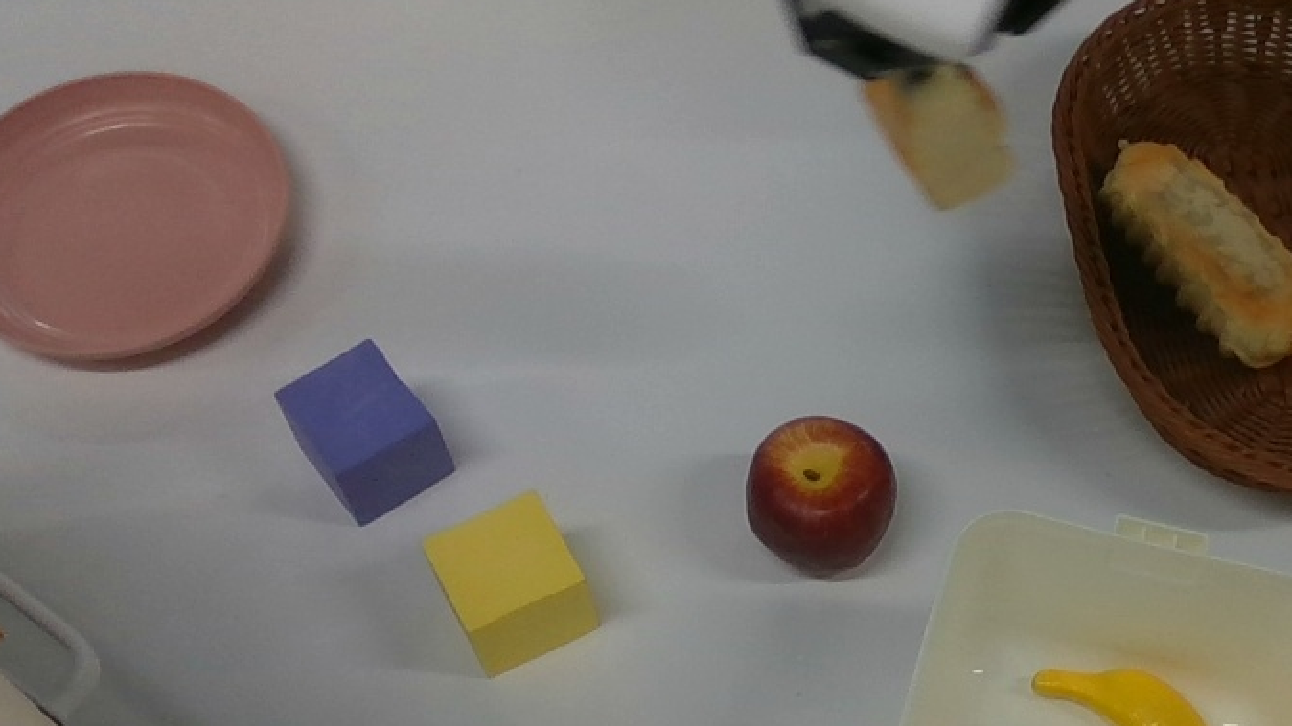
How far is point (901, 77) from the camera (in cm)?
71.0
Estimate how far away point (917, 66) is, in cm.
69.1
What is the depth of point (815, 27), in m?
0.638
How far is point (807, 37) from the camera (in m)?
0.640
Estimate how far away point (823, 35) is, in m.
0.639
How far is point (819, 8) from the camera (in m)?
0.638
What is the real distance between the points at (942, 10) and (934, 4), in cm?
0.3
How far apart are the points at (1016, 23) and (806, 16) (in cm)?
9.7
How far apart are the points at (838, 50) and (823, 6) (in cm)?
2.1
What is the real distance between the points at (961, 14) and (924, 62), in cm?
17.4
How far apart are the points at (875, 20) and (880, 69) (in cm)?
16.1
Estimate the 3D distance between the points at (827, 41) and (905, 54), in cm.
5.0
